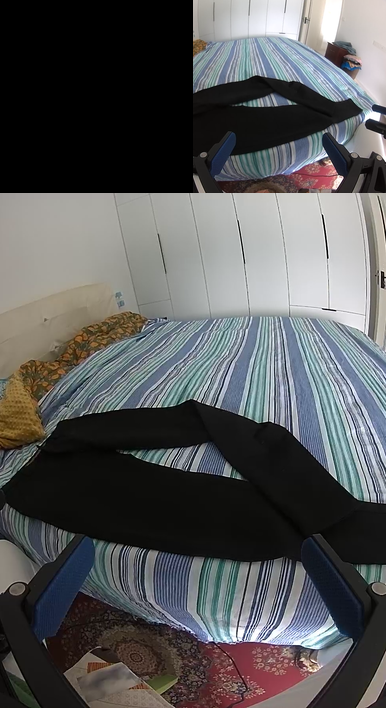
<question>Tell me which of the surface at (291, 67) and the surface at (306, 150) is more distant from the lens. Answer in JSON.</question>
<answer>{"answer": "surface at (291, 67)"}</answer>
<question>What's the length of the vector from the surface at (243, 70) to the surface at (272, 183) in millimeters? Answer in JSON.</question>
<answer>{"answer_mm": 780}</answer>
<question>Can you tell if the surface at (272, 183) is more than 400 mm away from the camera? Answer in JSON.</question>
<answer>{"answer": true}</answer>
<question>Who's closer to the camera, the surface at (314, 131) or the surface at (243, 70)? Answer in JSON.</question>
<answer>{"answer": "surface at (314, 131)"}</answer>
